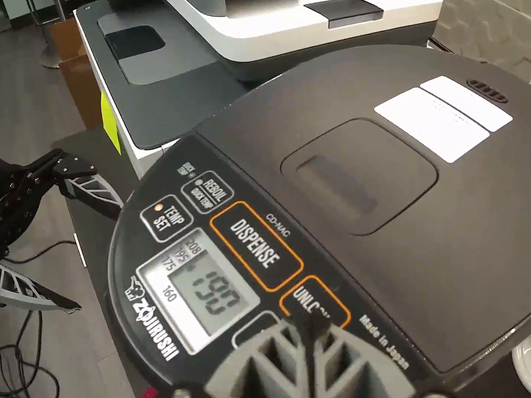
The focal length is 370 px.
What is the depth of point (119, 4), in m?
0.495
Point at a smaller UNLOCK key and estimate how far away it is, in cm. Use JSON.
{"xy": [312, 302], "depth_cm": 13.4}
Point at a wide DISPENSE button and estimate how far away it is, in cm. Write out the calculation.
Position in the image: (255, 246)
Opposite edges: (238, 261), (274, 230)
Size in pixels = sqrt((274 - 238)**2 + (261 - 230)**2) = 48 px
Real size ~ 1.9 cm
Depth = focal length * real size / size in pixels = 370 * 1.9 / 48 = 14.6 cm
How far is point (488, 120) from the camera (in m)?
0.197
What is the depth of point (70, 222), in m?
1.606
